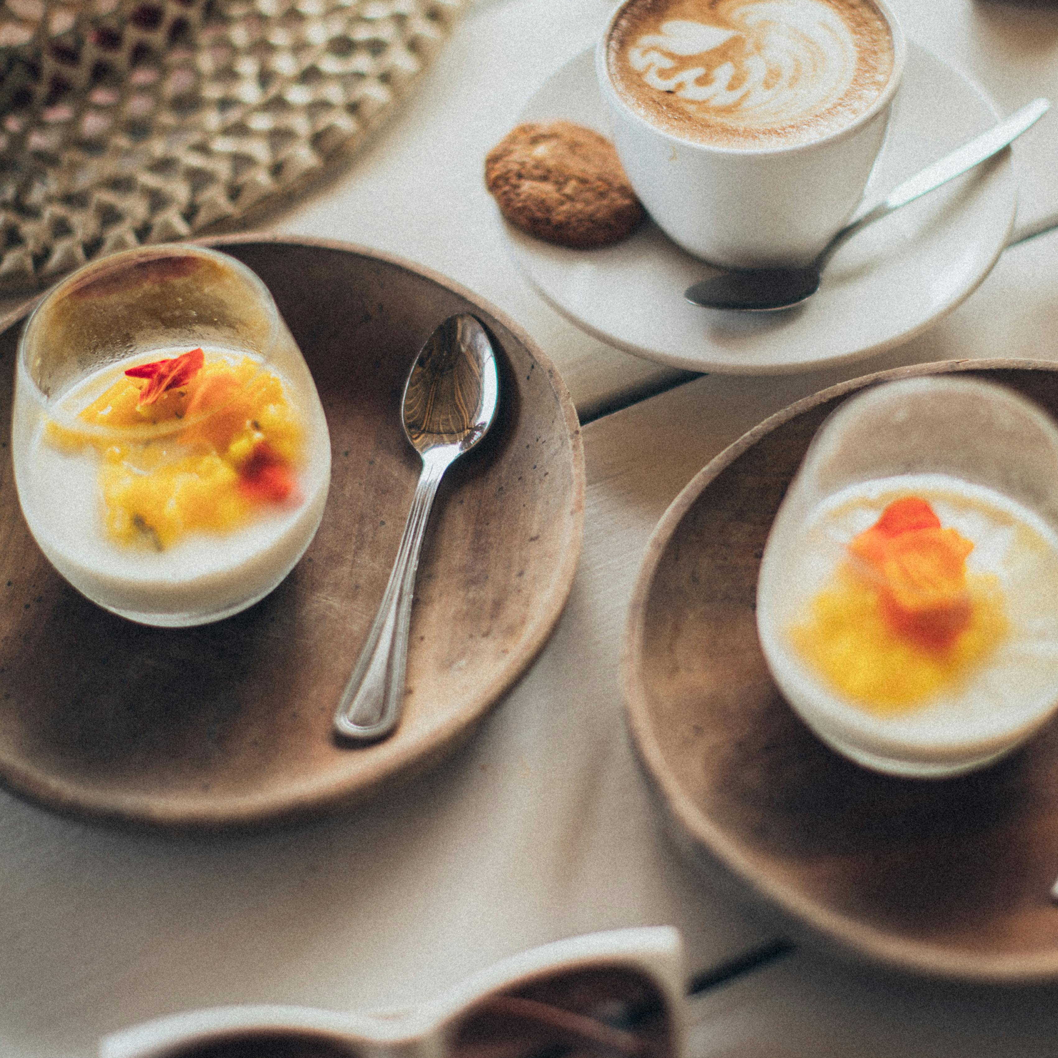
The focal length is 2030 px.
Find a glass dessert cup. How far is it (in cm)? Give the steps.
Pixel: (1005, 569)
Edge pixels: (922, 773), (955, 376)
Size in pixels = √((955 − 922)² + (773 − 376)²) = 398 px
Real size ≈ 10.0 cm
Depth = focal length × real size ÷ size in pixels = 2030 × 10.0 ÷ 398 = 51.0 cm
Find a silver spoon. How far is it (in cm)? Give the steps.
Pixel: (437, 440)
Edge pixels: (359, 741), (470, 315)
Size in pixels = √((470 − 359)² + (741 − 315)²) = 440 px
Real size ≈ 13.0 cm
Depth = focal length × real size ÷ size in pixels = 2030 × 13.0 ÷ 440 = 60.0 cm
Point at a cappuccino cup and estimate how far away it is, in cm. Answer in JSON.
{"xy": [751, 102], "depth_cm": 64.1}
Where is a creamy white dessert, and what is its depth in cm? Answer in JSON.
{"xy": [924, 621], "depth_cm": 49.8}
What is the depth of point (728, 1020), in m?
0.506
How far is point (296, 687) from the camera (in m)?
0.553
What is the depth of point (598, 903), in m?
0.529
